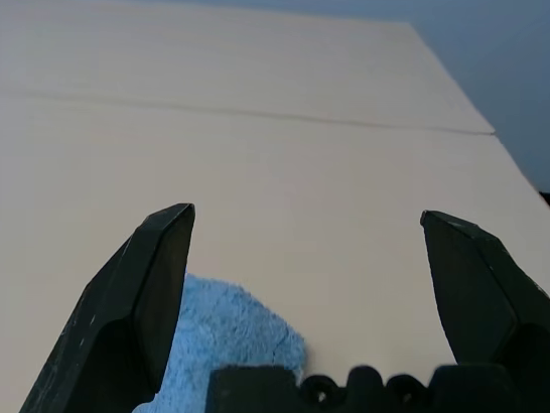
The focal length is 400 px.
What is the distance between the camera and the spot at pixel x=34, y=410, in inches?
Approximately 2.3 inches
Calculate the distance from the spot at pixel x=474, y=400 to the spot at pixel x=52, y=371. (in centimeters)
Approximately 6.5 centimeters
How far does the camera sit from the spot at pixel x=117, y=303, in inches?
Approximately 2.9 inches
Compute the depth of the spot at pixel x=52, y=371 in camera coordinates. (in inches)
Approximately 2.5 inches
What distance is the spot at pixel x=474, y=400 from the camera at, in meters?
Approximately 0.061 meters
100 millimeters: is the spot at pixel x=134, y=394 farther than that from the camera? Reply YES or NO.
NO
